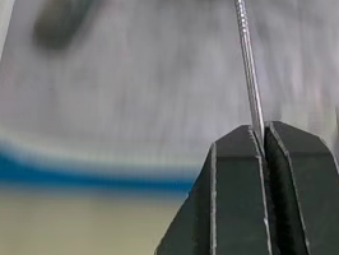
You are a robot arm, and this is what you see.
[request] Compared with the surface at (145, 103), is the surface at (302, 249) closer to the camera?
[reply] yes
[request] How far into the scene is the surface at (172, 232), counting from the camera?
[reply] roughly 6.9 cm
[request] What is the true 3D distance from the surface at (107, 28) to the surface at (290, 156)?
[reply] roughly 8.1 cm
[request] dist the surface at (302, 249) to the surface at (226, 211)?
[reply] roughly 1.1 cm
[request] Judging by depth only, is the surface at (290, 156) nearer to the viewer than the surface at (107, 28)?
[reply] yes
